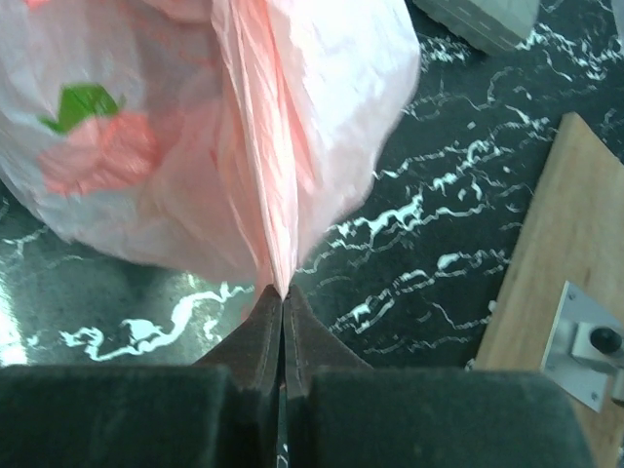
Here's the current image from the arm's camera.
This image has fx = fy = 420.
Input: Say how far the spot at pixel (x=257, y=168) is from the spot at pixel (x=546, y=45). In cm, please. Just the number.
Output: 48.0
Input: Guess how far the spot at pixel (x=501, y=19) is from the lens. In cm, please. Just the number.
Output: 37.7
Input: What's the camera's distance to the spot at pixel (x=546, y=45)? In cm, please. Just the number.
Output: 47.4
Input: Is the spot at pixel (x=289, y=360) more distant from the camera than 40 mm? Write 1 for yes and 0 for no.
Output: 1
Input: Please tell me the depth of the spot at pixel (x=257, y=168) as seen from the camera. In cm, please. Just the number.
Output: 12.3
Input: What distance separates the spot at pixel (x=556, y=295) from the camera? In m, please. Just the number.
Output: 0.428
